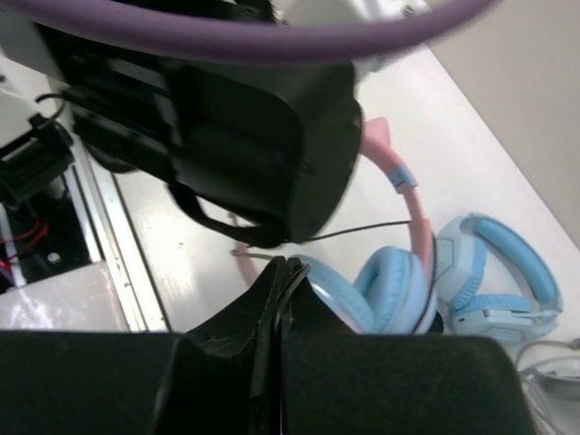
How far is the spot at 414,174 from where the picture was taken? In centimetres, please. 66.7 cm
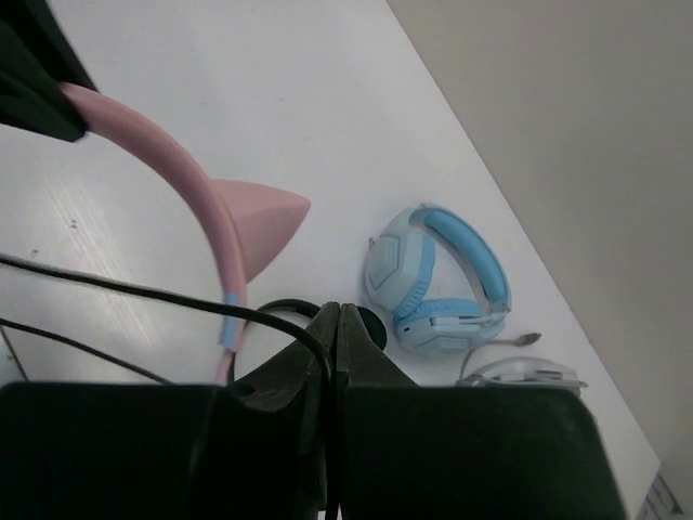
How far is the spot at 428,116 from where the picture was taken? In centimetres, please. 71.4 cm
